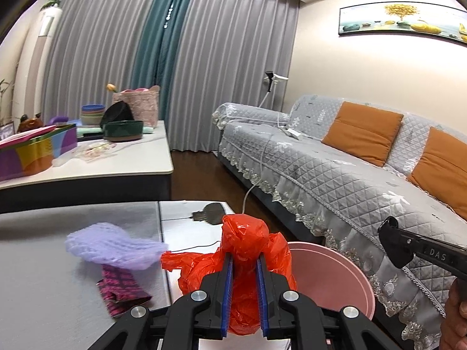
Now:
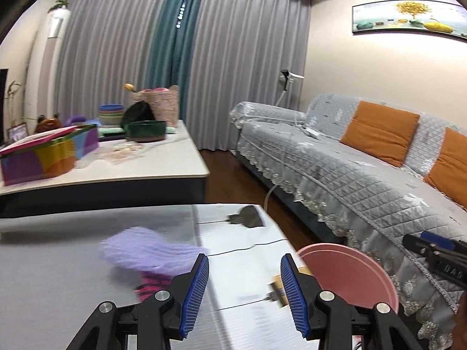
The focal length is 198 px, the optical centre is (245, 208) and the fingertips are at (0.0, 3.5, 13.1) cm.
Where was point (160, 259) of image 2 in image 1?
[120, 253]
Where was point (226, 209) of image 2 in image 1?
[190, 206]
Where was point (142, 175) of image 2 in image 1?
[111, 172]
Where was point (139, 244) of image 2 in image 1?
[102, 238]
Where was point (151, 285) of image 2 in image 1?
[109, 277]
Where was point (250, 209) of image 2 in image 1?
[215, 206]
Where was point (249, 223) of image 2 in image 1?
[213, 219]
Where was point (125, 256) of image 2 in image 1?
[87, 249]
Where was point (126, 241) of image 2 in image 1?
[91, 235]
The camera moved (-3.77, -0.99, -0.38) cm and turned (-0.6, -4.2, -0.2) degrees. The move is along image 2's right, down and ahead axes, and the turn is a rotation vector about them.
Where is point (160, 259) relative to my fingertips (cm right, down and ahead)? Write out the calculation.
In image 1: (120, 253)
Lens distortion: too large to triangulate
Depth ≈ 22.3 cm
Right of the camera ≈ -10.5 cm
Down from the camera ≈ 6.3 cm
From the fingertips = (right, down, depth) − fingertips = (-10.5, 6.3, 22.3) − (0.0, 3.5, 13.1) = (-10.5, 2.8, 9.2) cm
If I closed now, would that point be between the fingertips? no
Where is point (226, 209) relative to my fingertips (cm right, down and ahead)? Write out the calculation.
In image 1: (190, 206)
Lens distortion: small
With the camera's turn undone = (190, 206) rotated by (0.6, 4.2, 0.2) degrees = (205, 204)
Parallax in x = 205 − 226 = -21 px
Pixels from centre = 205 − 245 = -40 px
Depth = (focal length × move right − pixels from centre × move ahead) ÷ parallax = (198 × (-3.77) − (-40) × (-0.38)) ÷ (-21) = (-746.46 − 15.2) ÷ (-21) = -761.66 ÷ (-21) = 36.3 cm
Right of the camera ≈ -3.6 cm
Down from the camera ≈ 0.1 cm
From the fingertips = (right, down, depth) − fingertips = (-3.6, 0.1, 36.3) − (0.0, 3.5, 13.1) = (-3.6, -3.4, 23.2) cm
If I closed now, would that point be between the fingertips? no
